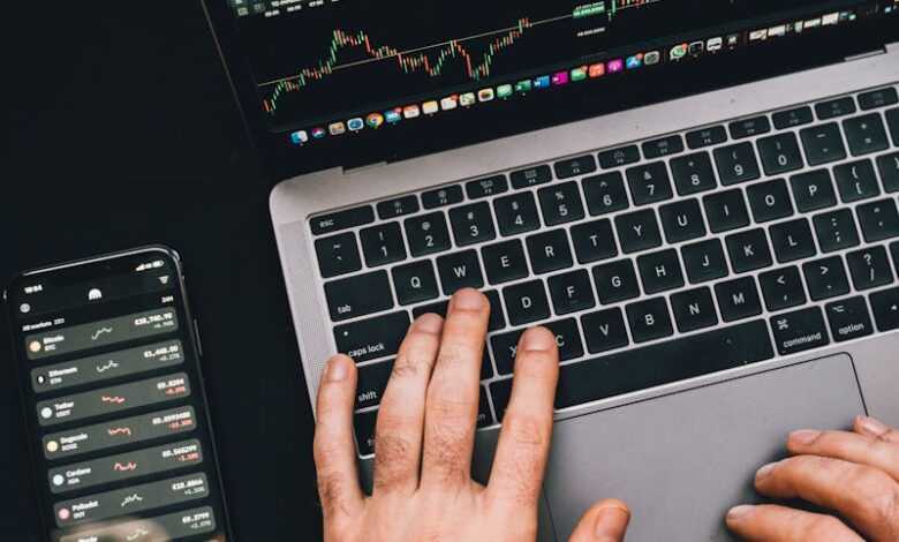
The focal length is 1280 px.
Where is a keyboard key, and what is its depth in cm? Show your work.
Position in the image: (662, 363)
Endpoints: (558, 389), (768, 338)
Size in the image = √((768 - 558)² + (389 - 338)²) = 216 px
Real size ≈ 8.8 cm
Depth = focal length · real size / size in the image = 1280 · 8.8 / 216 = 52.1 cm
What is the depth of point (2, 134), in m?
0.569
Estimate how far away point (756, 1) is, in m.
0.515
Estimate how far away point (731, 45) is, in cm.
52.7
